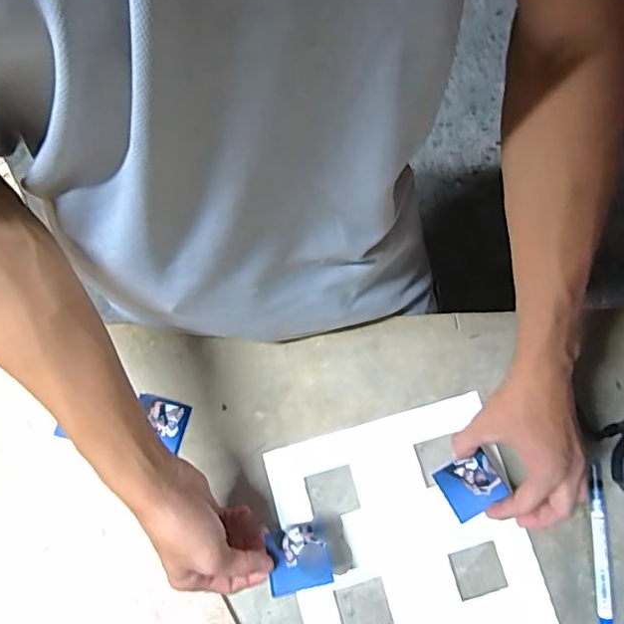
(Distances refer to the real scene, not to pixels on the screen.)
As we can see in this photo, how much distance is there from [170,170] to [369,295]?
26.3cm

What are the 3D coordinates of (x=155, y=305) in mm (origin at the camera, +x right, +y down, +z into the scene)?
(-119, -6, 428)

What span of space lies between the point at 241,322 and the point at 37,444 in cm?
23.7

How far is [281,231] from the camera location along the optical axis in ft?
1.188

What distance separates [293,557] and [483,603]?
177mm

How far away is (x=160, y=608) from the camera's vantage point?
48.8 cm

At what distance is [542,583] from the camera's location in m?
0.485

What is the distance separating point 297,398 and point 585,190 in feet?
0.997

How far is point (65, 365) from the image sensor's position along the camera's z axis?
1.196ft

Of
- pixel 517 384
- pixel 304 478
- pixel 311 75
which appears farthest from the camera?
pixel 304 478

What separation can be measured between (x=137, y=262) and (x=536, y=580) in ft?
1.402

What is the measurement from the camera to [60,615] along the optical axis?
491mm

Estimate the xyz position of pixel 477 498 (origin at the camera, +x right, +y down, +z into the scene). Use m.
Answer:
(0.137, 0.154, 0.460)

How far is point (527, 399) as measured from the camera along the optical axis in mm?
402

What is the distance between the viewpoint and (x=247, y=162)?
0.941 ft

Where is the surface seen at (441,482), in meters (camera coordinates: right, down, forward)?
(0.108, 0.142, 0.464)

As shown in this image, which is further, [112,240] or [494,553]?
[494,553]

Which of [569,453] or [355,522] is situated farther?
[355,522]

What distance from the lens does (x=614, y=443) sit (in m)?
0.506

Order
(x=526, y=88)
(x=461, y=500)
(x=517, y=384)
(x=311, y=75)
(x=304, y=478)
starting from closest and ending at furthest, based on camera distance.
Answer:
(x=311, y=75) → (x=526, y=88) → (x=517, y=384) → (x=461, y=500) → (x=304, y=478)

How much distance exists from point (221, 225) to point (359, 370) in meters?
0.242

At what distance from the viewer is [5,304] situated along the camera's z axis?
0.344 m

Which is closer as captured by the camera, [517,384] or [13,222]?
[13,222]
